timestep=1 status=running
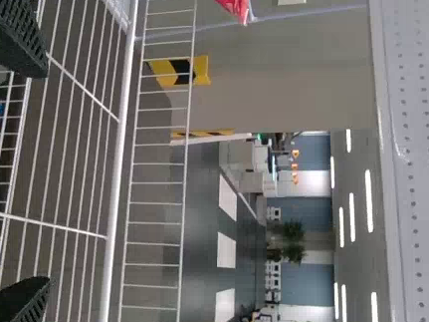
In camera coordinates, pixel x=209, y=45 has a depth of 1.74 m.
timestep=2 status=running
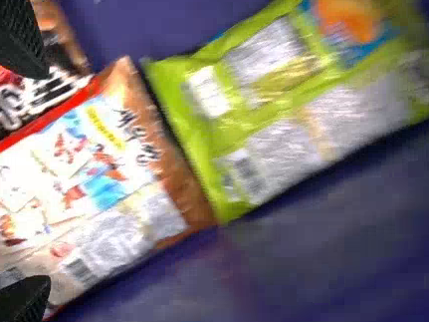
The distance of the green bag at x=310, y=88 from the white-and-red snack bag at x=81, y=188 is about 0.21 m.
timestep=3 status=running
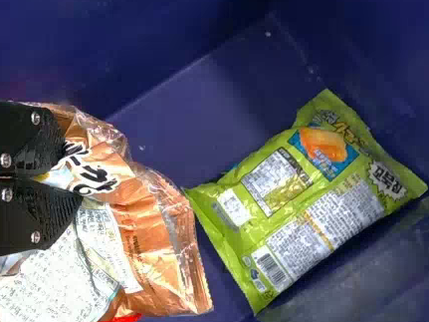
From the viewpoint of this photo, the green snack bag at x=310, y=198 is 0.26 m away.
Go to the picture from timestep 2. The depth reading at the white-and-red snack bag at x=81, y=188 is 0.32 m.
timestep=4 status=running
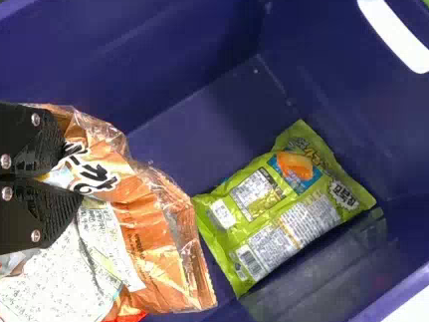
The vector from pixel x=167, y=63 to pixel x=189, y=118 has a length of 0.07 m.
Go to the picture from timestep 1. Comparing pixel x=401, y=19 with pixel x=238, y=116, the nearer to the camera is pixel x=401, y=19.
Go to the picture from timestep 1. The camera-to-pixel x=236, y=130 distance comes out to 2.36 m.
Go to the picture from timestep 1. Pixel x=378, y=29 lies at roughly 0.52 m from the camera.
